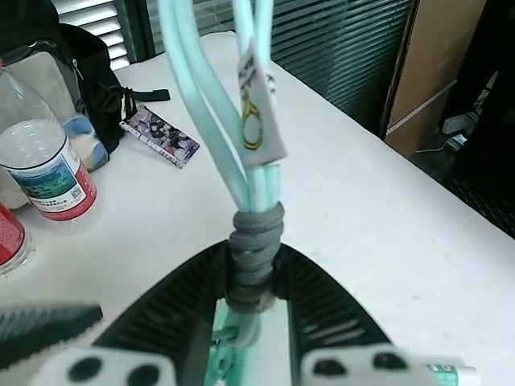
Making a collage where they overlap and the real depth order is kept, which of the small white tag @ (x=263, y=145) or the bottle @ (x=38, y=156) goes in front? the small white tag
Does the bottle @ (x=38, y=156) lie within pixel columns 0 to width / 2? yes
